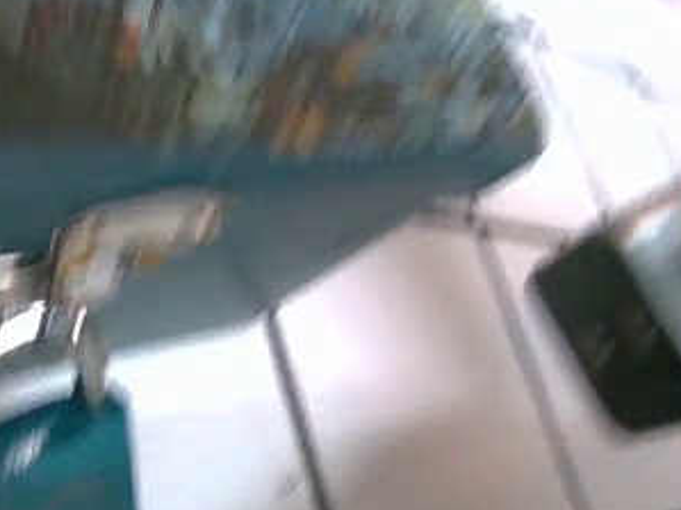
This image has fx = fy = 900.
The blue padlock located at column 46, row 488 and the spot at column 247, row 96 are 5.6 centimetres apart.
The blue padlock located at column 46, row 488 and the spot at column 606, row 399 differ in depth, and the closer of them is the blue padlock located at column 46, row 488.
The depth of the spot at column 115, row 249 is 9.4 centimetres.
